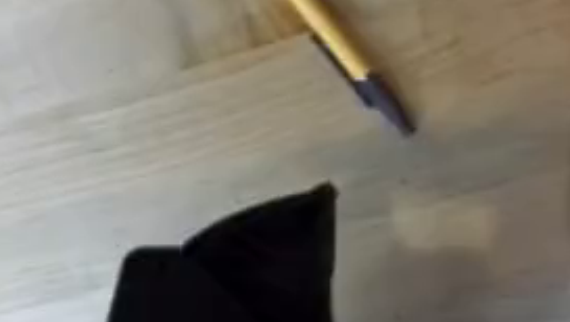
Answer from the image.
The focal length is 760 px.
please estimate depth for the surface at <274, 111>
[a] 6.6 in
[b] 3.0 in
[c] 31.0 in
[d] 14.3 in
[d] 14.3 in

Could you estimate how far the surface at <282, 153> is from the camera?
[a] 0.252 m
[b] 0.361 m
[b] 0.361 m

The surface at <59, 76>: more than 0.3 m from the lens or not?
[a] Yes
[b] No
[a] Yes

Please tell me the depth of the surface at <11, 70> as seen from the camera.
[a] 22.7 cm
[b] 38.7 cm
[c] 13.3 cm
[b] 38.7 cm

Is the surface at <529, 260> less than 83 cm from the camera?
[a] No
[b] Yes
[b] Yes

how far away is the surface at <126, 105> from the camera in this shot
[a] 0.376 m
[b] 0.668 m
[a] 0.376 m

